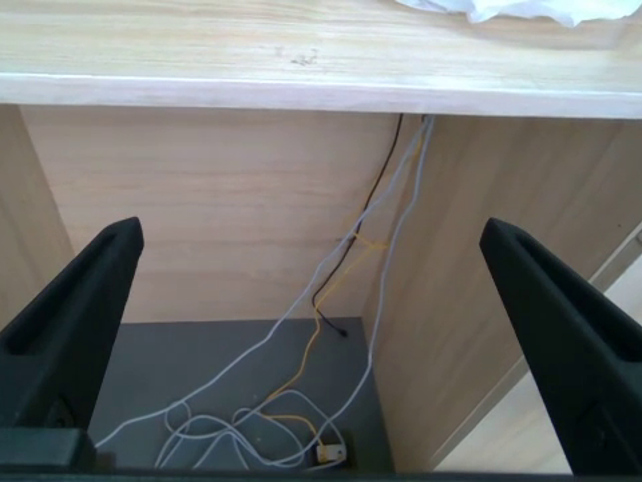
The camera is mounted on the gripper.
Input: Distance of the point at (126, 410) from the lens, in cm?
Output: 97.4 centimetres.
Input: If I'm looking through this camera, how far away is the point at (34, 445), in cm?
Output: 6.1 centimetres.
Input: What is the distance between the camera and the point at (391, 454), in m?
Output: 1.022 metres.
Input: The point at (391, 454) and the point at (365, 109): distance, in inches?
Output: 37.2 inches.
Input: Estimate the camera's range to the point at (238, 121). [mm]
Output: 780 millimetres.
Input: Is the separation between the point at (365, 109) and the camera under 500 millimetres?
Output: Yes.
